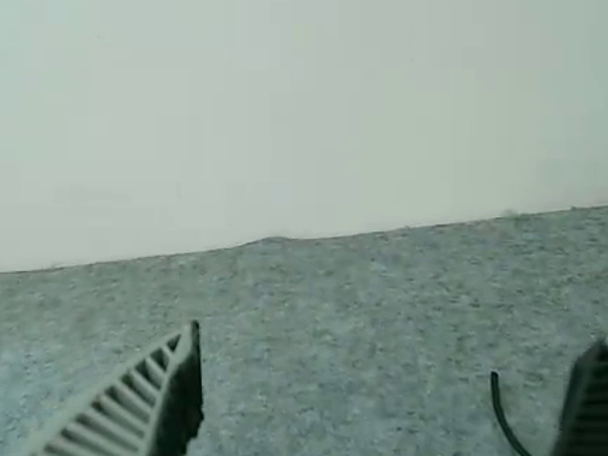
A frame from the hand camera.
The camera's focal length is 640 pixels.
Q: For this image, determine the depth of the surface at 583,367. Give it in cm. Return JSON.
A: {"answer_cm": 10.6}
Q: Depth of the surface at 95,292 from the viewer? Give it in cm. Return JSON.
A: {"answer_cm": 50.3}
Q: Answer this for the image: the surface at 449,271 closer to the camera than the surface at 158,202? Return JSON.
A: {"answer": true}
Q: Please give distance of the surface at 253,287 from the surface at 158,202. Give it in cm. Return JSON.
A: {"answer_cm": 11.8}
